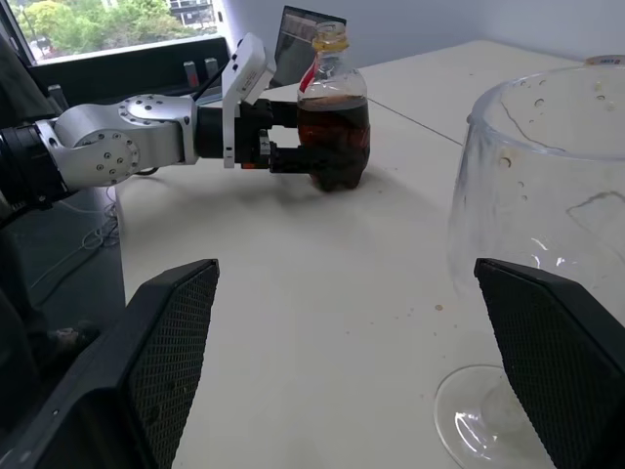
**point <358, 136> further than 6 in from cam
(Y/N)**
Y.

**In this image, which is closer: point <581, 381> or point <400, 419>?**
Point <581, 381>.

**What's the range from the camera to point <389, 361>?**
9.1 in.

**Which one is farther, camera-wise: point <587, 442> or point <487, 400>?**
Point <487, 400>.

**Estimate how far point <581, 381> lies from point <389, 361> in the physical scene.**
6.9 in.

**Is the separation between point <418, 344> and the camera under 6 in? (Y/N)**
N.

